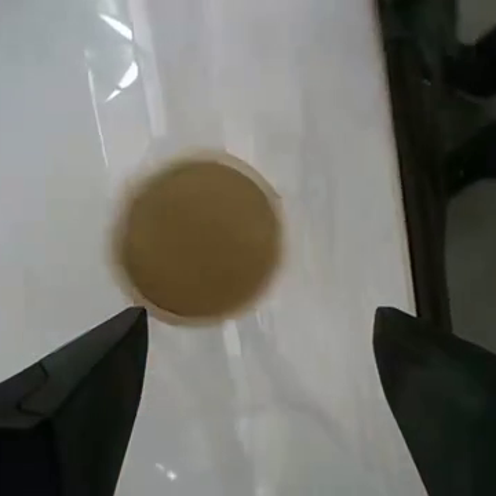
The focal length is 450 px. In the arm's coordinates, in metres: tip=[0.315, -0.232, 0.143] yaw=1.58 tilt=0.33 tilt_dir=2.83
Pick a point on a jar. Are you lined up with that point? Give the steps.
Jar: at (200, 240)
Where the gripper would land: (242, 305)
Gap right in the image: about -0.014 m
Gap up in the image: about 0.021 m
Image right, in the arm's axes = (cos(yaw), sin(yaw)) = (cos(1.58), sin(1.58)) = (-0.009, 1.000)
Image up, in the arm's axes = (-sin(yaw), cos(yaw)) = (-1.000, -0.009)
Move = gap right * image right + gap up * image up = -0.014 * (-0.009, 1.000) + 0.021 * (-1.000, -0.009) = (-0.021, -0.014) m
Target = tip + move = (0.315, -0.232) + (-0.021, -0.014) = (0.294, -0.246) m
Distance to move = sqrt((-0.021)^2 + (-0.014)^2) = 0.025 m
Lined up (within 0.02 m)? 0.025 >= 0.02, so no
